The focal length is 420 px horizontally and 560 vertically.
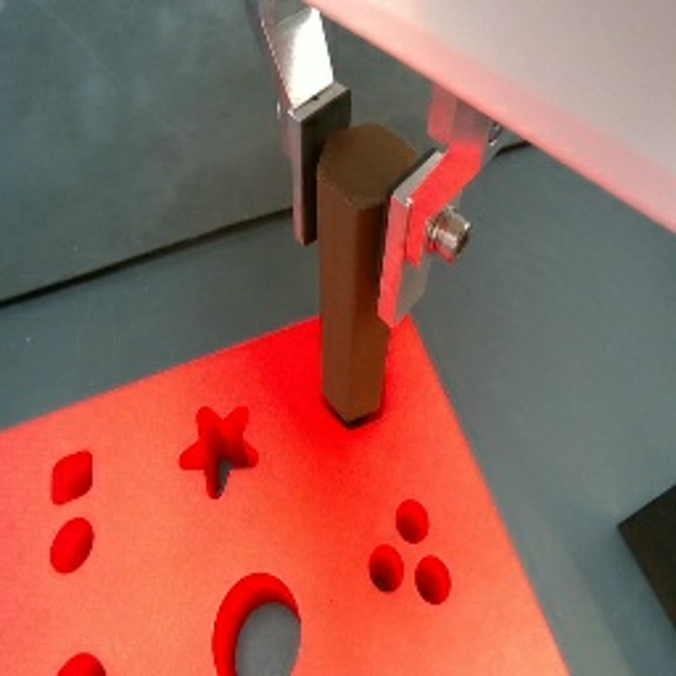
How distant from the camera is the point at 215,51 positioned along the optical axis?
30.5cm

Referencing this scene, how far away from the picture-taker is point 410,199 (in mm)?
112

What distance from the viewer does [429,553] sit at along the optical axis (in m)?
0.180

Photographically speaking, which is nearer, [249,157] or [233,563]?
[233,563]

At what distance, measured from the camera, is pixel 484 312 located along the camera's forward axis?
11.87 inches

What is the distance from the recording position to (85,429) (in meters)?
0.204

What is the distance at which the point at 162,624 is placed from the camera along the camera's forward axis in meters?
0.166

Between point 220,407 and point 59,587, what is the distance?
0.087 meters

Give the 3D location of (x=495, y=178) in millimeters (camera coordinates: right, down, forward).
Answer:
(148, -110, 369)

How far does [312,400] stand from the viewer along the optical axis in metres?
0.213

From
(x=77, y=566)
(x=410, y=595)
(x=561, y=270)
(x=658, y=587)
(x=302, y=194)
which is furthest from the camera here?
(x=561, y=270)

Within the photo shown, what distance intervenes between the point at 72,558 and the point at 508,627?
19.4 centimetres

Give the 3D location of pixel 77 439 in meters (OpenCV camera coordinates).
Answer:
(-0.124, 0.036, 0.201)

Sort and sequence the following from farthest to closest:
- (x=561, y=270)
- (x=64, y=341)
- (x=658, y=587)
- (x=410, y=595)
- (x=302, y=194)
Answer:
1. (x=561, y=270)
2. (x=64, y=341)
3. (x=658, y=587)
4. (x=410, y=595)
5. (x=302, y=194)

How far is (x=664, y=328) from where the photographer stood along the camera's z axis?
0.297m

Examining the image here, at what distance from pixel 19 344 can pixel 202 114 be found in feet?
0.585

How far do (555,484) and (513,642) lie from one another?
10.4 cm

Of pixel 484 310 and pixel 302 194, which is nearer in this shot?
pixel 302 194

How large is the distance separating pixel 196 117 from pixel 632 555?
1.161ft

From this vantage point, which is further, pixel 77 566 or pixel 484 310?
pixel 484 310

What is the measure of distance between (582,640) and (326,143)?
8.73 inches

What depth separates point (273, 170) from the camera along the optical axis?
1.086ft

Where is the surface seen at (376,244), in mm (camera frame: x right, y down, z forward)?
(15, -23, 132)
